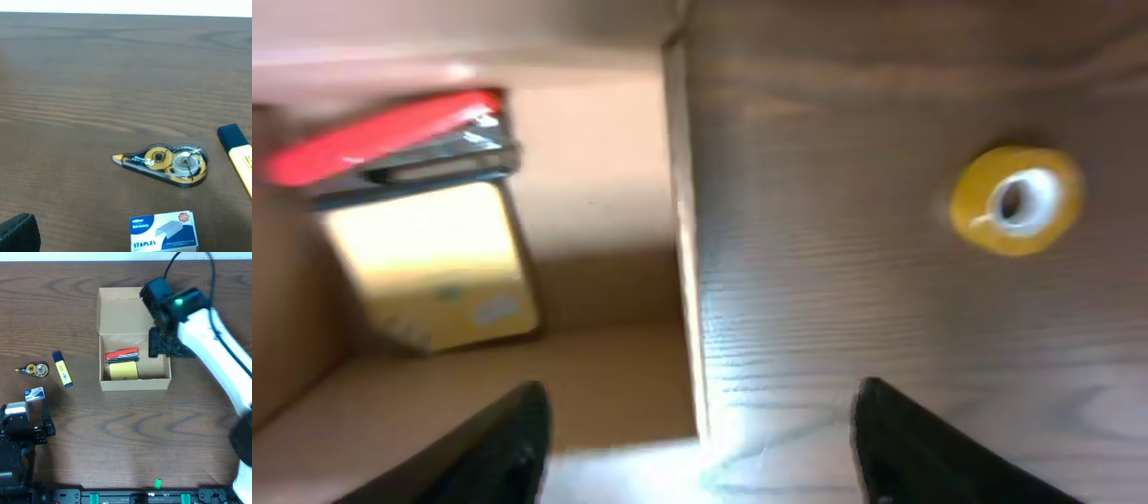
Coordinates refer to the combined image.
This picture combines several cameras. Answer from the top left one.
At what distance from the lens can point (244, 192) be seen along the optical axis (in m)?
0.251

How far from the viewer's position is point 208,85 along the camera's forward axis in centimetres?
38.2

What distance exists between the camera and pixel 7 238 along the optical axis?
83 millimetres

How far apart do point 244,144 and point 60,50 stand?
36.0 cm

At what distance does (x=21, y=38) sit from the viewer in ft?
1.843

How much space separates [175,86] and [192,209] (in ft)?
0.641

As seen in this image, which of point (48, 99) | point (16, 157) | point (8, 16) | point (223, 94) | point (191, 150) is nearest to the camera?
point (191, 150)

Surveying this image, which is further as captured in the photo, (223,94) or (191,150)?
(223,94)

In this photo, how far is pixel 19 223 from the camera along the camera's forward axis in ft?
0.294

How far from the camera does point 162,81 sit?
0.405m

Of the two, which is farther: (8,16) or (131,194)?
(8,16)

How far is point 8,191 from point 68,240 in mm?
88

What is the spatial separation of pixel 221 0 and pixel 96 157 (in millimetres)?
416

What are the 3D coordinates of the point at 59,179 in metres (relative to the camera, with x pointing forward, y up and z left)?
(0.296, -0.054, 0.066)

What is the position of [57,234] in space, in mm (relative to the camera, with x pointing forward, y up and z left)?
(251, -94, 57)

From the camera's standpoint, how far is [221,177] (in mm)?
268

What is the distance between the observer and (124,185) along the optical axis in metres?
0.278
